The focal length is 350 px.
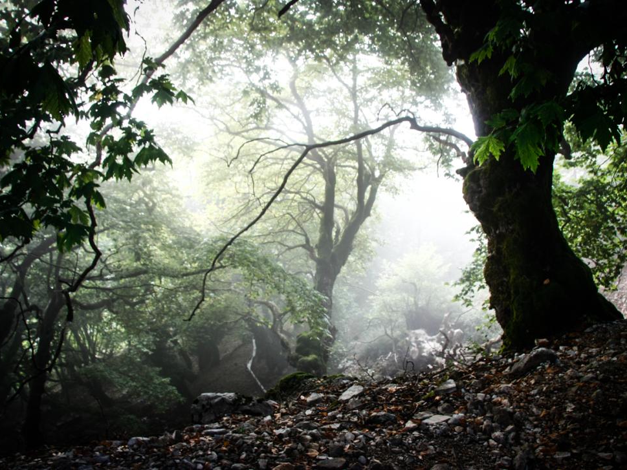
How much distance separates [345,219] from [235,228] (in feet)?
17.2

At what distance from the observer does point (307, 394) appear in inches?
155

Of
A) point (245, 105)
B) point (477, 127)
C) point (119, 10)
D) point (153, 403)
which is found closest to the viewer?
point (119, 10)

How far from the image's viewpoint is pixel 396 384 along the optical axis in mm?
3460

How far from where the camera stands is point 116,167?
2.86 m

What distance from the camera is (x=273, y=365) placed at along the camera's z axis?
17.3 metres

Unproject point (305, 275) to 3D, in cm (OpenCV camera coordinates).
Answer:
(-49, 271, 2343)

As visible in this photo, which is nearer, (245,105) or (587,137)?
(587,137)

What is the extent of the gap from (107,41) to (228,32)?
32.5 feet

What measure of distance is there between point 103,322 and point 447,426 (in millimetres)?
16434

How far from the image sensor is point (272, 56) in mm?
10640

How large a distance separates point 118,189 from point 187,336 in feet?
21.8

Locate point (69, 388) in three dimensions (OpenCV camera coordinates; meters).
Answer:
(-9.22, 5.83, 13.76)

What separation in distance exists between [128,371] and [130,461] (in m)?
10.8

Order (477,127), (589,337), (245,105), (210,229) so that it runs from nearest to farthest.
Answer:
(589,337) < (477,127) < (245,105) < (210,229)

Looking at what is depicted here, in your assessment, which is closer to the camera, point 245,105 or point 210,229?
point 245,105

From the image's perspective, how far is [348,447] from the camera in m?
2.18

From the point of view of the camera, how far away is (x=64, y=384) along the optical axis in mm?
13184

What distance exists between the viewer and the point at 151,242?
11.5 metres

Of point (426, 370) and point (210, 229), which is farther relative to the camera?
point (210, 229)

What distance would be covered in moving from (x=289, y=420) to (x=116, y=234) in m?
12.6

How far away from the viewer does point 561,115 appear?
1.51m

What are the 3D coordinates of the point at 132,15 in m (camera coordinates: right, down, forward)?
(-1.44, -1.76, 2.89)
